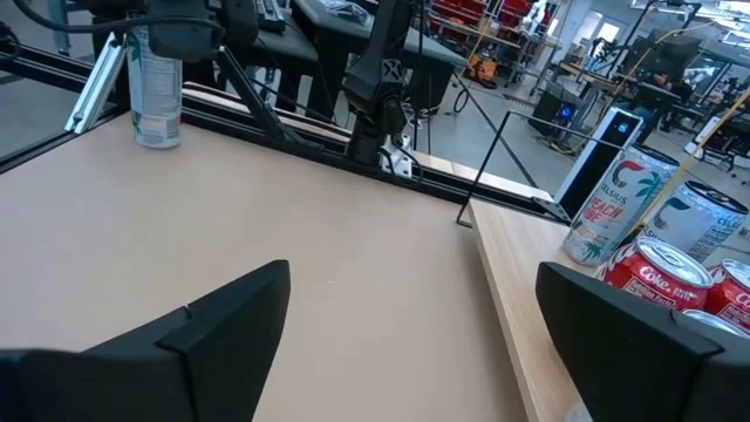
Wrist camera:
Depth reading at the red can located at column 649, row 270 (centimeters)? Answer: 27.3
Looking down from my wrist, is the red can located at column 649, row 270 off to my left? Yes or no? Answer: no
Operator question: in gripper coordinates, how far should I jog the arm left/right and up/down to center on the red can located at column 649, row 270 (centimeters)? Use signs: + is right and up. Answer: (18.5, -7.9)
